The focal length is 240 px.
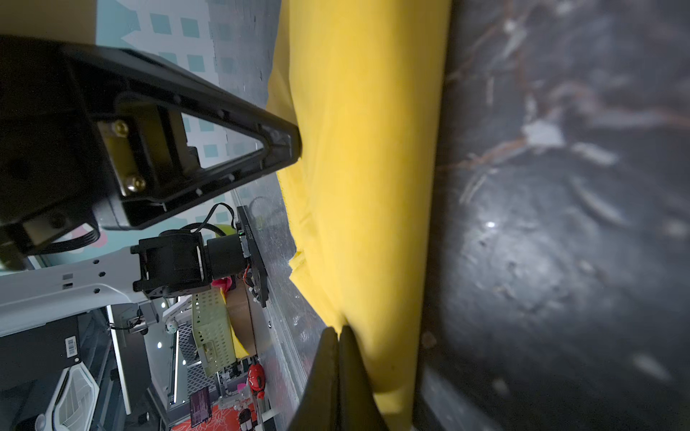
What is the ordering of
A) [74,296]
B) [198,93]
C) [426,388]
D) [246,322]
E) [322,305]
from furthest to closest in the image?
1. [246,322]
2. [74,296]
3. [322,305]
4. [198,93]
5. [426,388]

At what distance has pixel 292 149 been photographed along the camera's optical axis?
10.8 cm

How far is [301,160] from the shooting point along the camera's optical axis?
0.118 meters

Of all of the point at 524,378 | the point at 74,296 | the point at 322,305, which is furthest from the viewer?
the point at 74,296

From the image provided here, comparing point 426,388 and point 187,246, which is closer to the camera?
point 426,388

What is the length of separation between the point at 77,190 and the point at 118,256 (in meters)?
0.290

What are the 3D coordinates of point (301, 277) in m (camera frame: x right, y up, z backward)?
(-0.021, -0.038, -0.138)

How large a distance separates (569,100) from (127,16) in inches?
26.66

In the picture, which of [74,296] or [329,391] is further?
[74,296]

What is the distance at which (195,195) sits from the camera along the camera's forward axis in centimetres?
10.8

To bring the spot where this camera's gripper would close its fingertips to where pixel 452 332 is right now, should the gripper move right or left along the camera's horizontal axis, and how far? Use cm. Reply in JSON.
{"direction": "right", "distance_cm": 2.9}

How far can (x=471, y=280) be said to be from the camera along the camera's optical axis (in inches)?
2.04

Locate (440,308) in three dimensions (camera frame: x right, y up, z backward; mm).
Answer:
(26, -24, -61)

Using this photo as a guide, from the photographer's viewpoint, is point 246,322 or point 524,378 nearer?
point 524,378

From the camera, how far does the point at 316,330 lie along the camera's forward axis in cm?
16.4

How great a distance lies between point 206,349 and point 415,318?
2.554 ft

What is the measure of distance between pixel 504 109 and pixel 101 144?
0.410 feet

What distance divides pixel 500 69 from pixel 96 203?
0.141m

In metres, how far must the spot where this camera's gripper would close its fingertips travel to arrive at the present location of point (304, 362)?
0.140

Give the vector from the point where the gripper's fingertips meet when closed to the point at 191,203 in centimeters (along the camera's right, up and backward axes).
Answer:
(-6.5, 5.2, -1.4)

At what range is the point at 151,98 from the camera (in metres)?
0.088

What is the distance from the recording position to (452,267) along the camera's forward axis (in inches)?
2.20

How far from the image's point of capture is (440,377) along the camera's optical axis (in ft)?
0.215

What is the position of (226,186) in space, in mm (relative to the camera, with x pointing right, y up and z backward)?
(-51, 8, -111)

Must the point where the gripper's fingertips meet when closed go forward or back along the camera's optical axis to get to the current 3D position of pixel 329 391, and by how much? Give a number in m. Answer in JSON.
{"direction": "back", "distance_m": 0.029}

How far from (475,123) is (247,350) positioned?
0.862 m

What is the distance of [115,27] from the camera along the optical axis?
0.449 m
